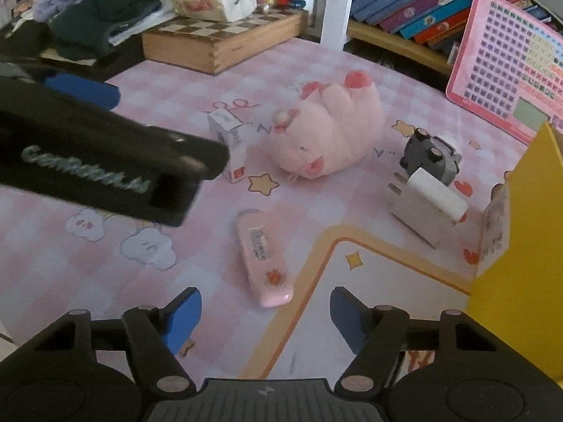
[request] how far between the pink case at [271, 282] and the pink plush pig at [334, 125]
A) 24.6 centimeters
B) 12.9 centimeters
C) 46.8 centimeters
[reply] B
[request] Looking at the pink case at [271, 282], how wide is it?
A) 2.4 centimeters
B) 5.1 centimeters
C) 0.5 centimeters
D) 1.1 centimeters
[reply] A
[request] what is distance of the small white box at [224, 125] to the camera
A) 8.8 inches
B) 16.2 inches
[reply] A
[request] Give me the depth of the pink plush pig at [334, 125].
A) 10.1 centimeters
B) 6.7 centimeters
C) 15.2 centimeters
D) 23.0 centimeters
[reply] D
